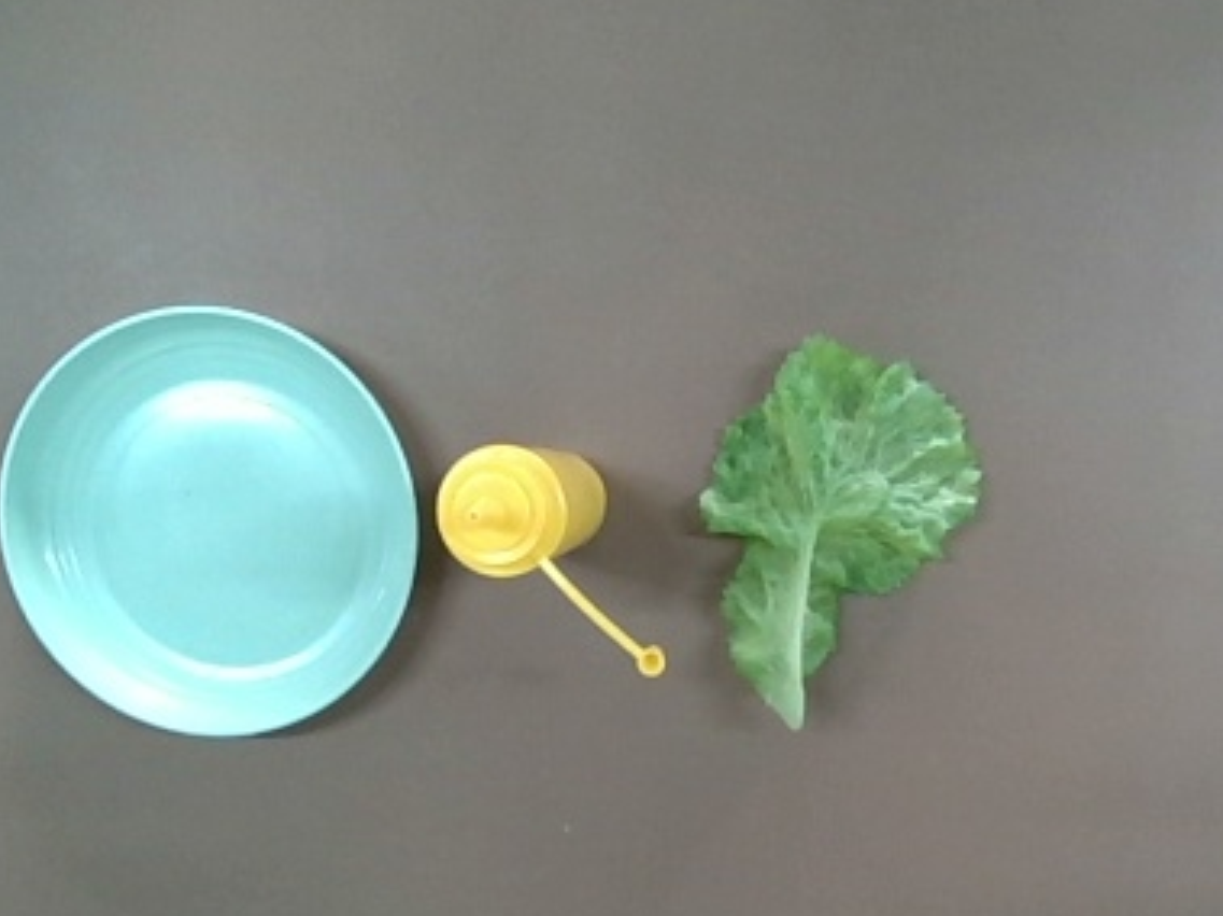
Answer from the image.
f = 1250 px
Prompt: Hit the plate at [208, 504] sideways toward the farthest side edge of the frame. Which way is that, left or right?
Response: right

Prompt: Which way would a fan aimed from the green lettuce leaf at the yellow squeeze bottle at [514, 511] push the air, left or right as seen by the camera?
Response: left

Prompt: Pushing the green lettuce leaf over toward the yellow squeeze bottle at [514, 511]: right or left, camera view?
Response: left

Prompt: Which way should the camera pan to bring the plate at [208, 504] to the centre of the view, right or left?
Response: left

